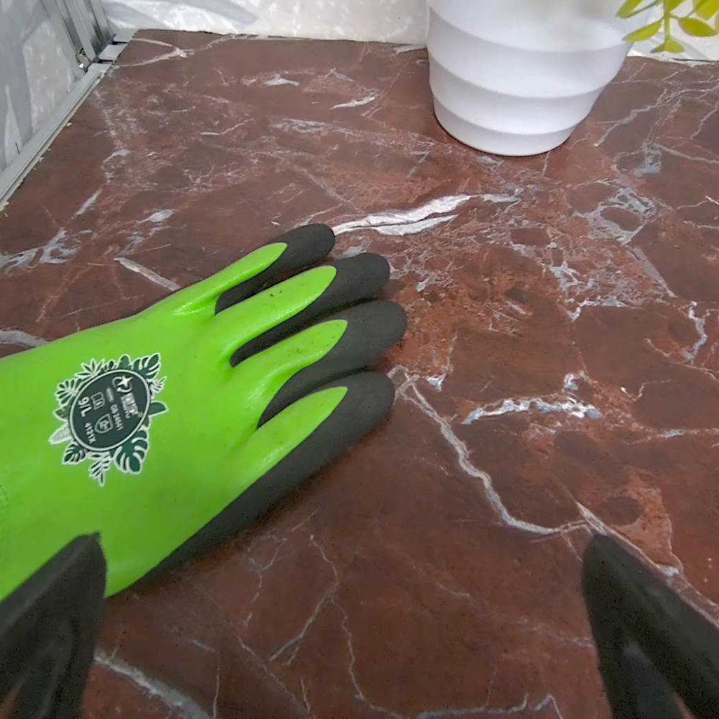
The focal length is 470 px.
Right now, the green glove is 10.0 centimeters from the gripper tips.
